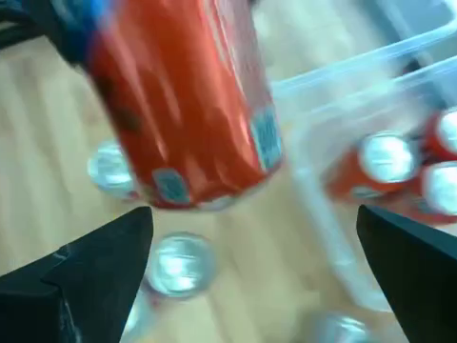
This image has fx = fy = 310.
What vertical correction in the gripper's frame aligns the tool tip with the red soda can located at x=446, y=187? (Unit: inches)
2.7 inches down.
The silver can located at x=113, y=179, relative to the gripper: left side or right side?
Left.
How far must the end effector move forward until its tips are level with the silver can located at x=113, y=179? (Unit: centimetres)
19.2 centimetres.
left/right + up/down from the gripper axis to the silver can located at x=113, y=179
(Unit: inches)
5.2 inches to the left; 2.4 inches down.
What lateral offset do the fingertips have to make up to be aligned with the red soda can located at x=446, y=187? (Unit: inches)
8.1 inches to the right.
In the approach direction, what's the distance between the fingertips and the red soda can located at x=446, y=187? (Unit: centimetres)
19.1 centimetres.
